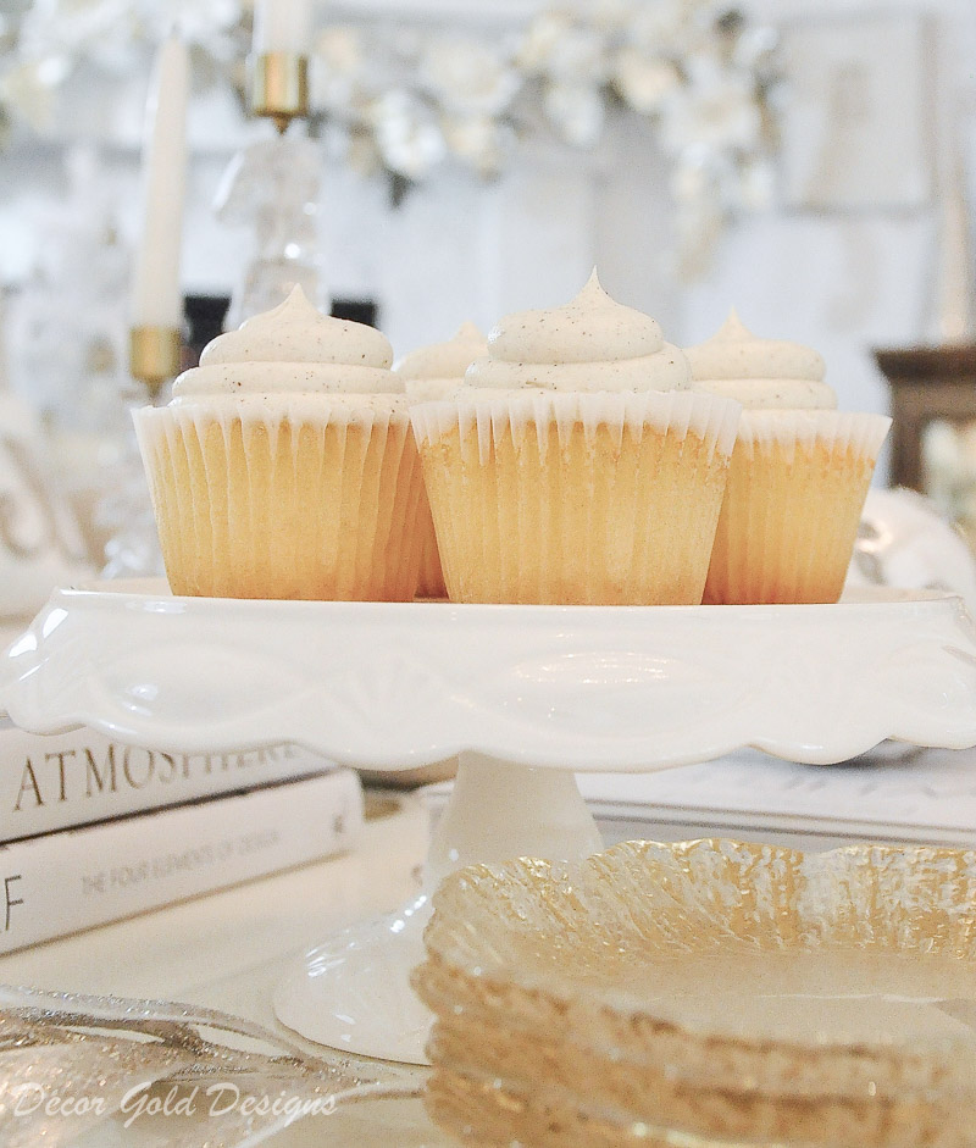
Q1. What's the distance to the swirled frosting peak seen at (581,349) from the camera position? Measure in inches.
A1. The depth is 19 in.

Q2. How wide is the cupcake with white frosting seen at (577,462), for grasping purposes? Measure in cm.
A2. Roughly 7 cm.

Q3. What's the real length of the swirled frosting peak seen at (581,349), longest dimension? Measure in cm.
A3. Maybe 5 cm.

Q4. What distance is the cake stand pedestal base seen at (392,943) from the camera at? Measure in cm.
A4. That's 55 cm.

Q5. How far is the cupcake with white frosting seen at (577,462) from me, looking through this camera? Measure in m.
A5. It's 0.48 m away.

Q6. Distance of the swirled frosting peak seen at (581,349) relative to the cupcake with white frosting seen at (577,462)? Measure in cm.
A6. Close to 3 cm.

